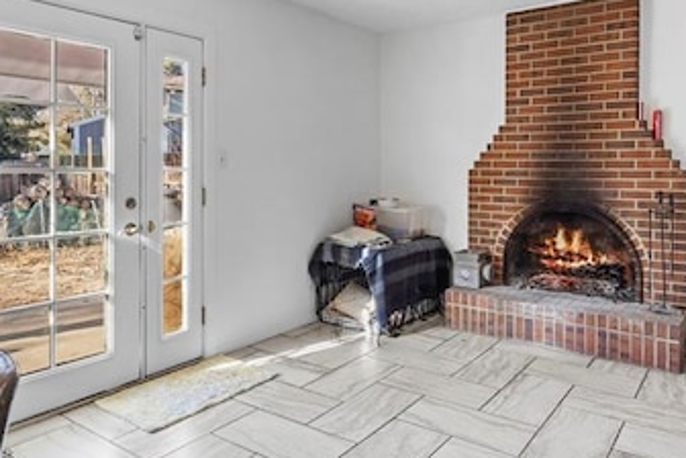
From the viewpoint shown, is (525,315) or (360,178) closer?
(525,315)

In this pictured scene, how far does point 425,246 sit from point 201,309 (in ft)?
5.84

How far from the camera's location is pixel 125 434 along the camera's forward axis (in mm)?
2589

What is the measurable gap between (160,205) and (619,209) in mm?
2982

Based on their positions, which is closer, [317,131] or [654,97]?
[654,97]

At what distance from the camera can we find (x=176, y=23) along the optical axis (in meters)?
3.05

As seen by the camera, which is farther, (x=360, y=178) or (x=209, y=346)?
(x=360, y=178)

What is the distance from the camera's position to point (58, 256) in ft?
8.96

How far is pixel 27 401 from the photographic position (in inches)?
106

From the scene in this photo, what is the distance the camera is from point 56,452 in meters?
2.44

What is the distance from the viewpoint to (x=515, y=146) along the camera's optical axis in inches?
159

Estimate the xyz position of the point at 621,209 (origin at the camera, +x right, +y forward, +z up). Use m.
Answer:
(1.91, 3.66, 0.15)

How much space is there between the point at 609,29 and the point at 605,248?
152cm

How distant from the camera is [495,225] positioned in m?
4.22

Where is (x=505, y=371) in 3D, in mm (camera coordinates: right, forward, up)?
(964, 3293, -815)

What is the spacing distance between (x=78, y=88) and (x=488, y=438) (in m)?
2.57

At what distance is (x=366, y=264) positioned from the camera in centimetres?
395

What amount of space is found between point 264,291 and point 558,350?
1996 mm

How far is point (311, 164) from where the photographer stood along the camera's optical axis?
4.12 m

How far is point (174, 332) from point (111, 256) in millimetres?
641

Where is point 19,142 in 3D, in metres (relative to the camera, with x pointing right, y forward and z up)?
(-1.49, 2.53, 0.41)
